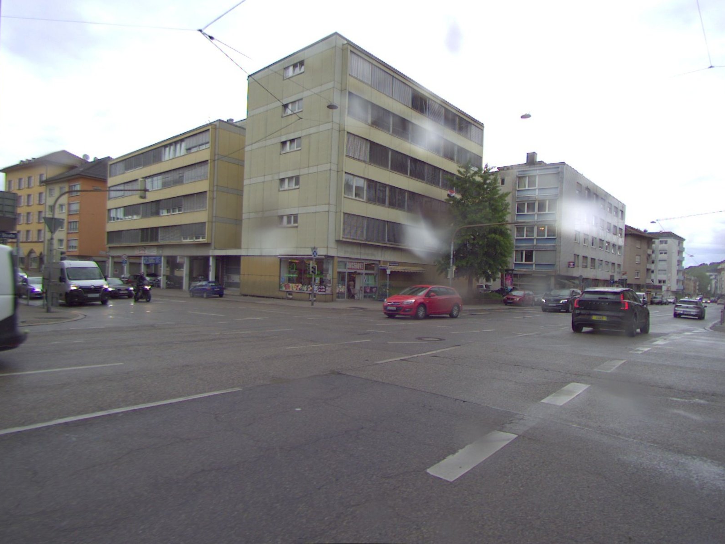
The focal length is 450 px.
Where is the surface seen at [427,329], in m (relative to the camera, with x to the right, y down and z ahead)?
(1.91, 1.63, 13.21)

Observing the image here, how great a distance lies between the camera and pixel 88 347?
8067 mm

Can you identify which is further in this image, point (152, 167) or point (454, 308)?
point (152, 167)

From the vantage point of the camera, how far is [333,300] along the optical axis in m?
32.2

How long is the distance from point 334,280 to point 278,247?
19.3ft

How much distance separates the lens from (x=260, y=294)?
1505 inches

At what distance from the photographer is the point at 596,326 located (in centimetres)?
1418

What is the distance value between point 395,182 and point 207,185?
18.9m

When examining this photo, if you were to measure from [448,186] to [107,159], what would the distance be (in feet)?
154

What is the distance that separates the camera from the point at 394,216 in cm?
3900

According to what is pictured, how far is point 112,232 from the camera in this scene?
59.5m

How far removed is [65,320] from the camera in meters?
6.70

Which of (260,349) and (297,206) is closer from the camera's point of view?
(260,349)

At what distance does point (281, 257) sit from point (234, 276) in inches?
337

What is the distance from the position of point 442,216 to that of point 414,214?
263 centimetres

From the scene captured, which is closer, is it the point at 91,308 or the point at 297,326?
the point at 297,326

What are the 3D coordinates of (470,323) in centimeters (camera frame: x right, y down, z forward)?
(386, 177, 1600)

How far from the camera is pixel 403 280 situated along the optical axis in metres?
41.2

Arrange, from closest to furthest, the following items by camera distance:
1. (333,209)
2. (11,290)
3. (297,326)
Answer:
(11,290), (297,326), (333,209)

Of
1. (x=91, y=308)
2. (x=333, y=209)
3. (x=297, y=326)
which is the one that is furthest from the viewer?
(x=333, y=209)

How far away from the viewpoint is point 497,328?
13934 millimetres

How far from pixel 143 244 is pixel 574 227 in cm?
5303

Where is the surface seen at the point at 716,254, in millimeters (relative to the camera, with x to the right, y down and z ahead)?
(17576, -835, 22470)
